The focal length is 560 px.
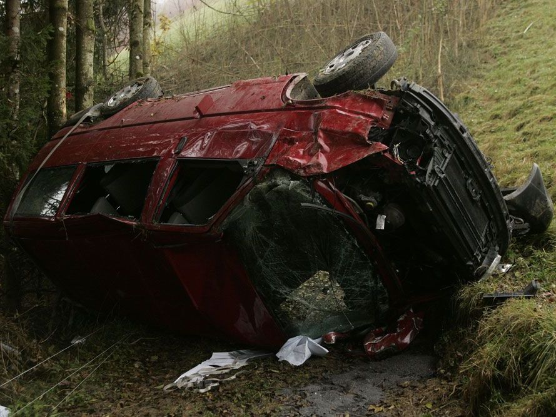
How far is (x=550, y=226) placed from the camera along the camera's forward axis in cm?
482

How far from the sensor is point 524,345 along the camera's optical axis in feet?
9.84

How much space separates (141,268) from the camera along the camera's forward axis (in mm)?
4227

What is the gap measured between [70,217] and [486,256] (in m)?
3.15

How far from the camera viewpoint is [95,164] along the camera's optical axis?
476cm

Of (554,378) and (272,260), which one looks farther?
(272,260)

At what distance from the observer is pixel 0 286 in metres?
5.82

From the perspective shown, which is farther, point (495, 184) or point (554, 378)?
point (495, 184)

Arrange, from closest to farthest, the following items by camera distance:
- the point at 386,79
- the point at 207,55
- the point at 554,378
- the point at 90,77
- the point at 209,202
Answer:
1. the point at 554,378
2. the point at 209,202
3. the point at 90,77
4. the point at 386,79
5. the point at 207,55

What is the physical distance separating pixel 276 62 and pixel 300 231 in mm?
8381

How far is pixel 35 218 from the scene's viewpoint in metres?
4.86

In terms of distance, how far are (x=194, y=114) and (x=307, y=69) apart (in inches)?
281

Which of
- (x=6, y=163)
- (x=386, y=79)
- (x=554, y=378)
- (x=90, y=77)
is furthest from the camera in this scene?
(x=386, y=79)

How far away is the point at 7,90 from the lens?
5859 millimetres

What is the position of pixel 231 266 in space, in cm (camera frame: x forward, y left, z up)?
(384, 32, -40)

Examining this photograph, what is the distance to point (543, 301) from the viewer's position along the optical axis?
353 centimetres

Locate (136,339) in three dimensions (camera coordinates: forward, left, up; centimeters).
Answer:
(498, 126, -116)

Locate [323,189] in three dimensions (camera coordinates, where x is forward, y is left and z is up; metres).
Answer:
(3.39, -0.27, 0.11)

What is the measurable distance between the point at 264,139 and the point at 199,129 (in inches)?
28.0

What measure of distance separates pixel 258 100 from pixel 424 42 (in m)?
7.44

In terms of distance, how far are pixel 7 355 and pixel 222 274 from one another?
1754 millimetres

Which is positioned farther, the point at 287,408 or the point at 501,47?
the point at 501,47

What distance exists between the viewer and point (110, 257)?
441 cm
